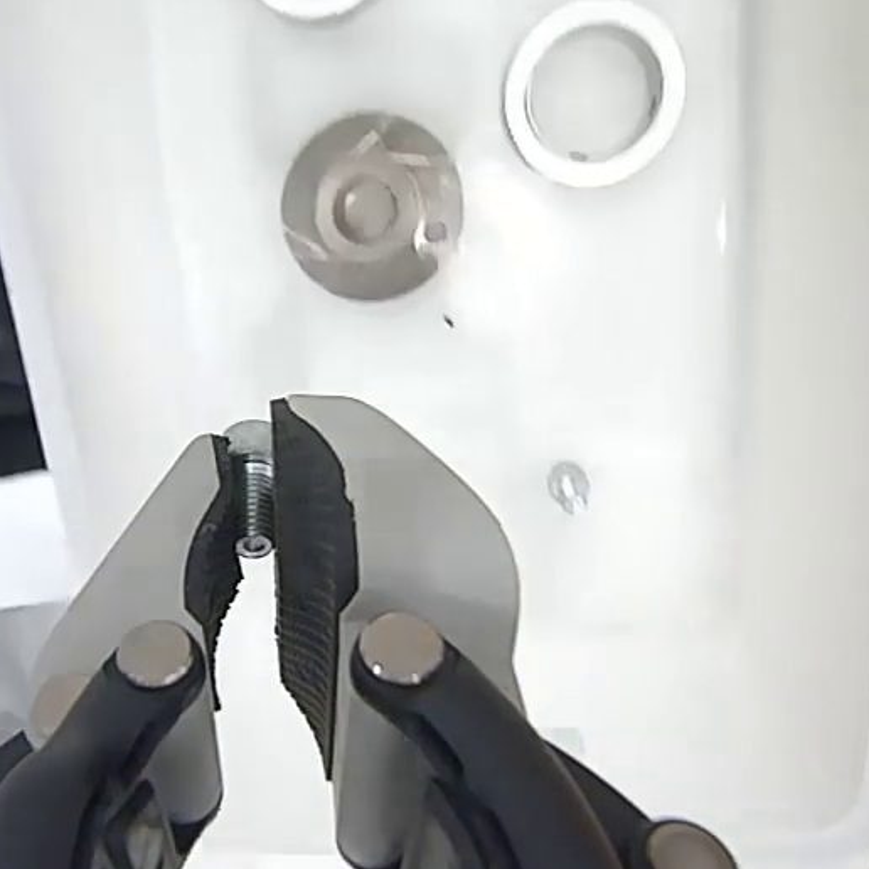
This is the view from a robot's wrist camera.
Operator: After a left-right flip of the image, is the small threaded bolt at x=246, y=497 to the right or left of the small nut at x=570, y=482?
Robot: Right
Operator: Raising the minimum range of a depth filter until one of the small threaded bolt at x=246, y=497 or the small nut at x=570, y=482 is dropped, which goes first?
Robot: The small threaded bolt
Operator: Moving the small threaded bolt at x=246, y=497 away from the photo's centre by pushing: which side is the pusher on, right or left?
Robot: Right
Operator: If the robot pushed the small nut at x=570, y=482 sideways toward the metal disc, would it push to the right or left, as seen by the camera?
Robot: Left
